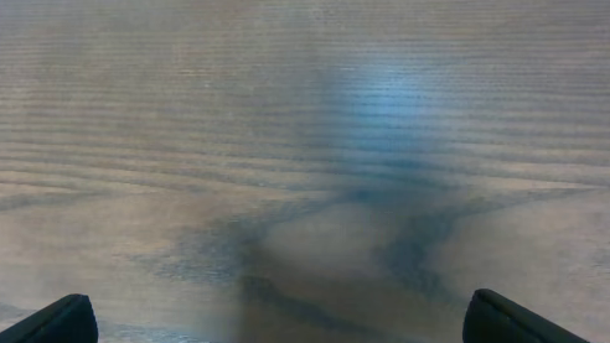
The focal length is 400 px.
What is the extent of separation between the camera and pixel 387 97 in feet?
0.760

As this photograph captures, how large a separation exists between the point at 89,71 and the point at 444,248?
23.1 cm

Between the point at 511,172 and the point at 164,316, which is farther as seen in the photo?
the point at 511,172

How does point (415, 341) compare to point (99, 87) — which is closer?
point (415, 341)

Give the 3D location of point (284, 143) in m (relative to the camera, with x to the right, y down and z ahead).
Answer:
(-0.012, -0.016, 0.221)

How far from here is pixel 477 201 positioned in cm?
20.6

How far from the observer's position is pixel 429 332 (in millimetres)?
181

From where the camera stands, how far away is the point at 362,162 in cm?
21.5

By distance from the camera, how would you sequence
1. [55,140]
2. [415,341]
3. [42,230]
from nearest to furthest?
[415,341], [42,230], [55,140]

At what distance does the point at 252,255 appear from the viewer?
7.70 inches

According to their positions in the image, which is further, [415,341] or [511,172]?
[511,172]

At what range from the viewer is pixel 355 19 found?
257mm

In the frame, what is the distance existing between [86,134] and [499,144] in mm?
229

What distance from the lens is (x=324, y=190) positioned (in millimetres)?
209

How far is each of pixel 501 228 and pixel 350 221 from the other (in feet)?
0.235

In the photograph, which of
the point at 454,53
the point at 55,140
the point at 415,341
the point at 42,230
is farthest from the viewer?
the point at 454,53

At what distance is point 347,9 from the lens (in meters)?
0.260

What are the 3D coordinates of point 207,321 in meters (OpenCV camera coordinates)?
(-0.045, 0.069, 0.183)

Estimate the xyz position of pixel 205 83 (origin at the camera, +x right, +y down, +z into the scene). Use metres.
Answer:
(-0.060, -0.053, 0.239)

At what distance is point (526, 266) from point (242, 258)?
0.132m

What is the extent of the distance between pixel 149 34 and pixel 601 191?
0.887ft

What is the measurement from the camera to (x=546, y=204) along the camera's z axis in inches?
8.07

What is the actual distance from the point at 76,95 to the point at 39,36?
0.064 m
